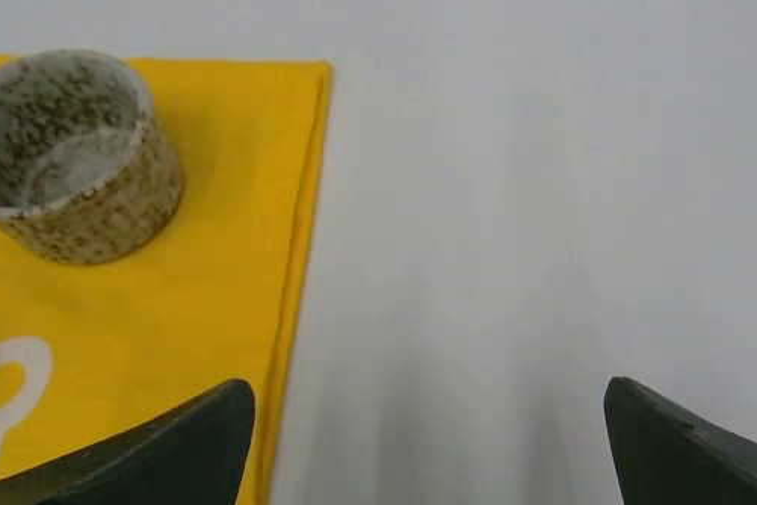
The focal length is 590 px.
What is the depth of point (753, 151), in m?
0.24
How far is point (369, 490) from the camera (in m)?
0.18
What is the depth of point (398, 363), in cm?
20.1
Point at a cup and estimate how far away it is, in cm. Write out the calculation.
Location: (70, 161)
Edge pixels: (71, 50), (71, 262)
Apparent size = 262 − 50 = 212 px
Real size ≈ 7.6 cm
Distance = focal length × real size / apparent size = 590 × 7.6 / 212 = 21.2 cm
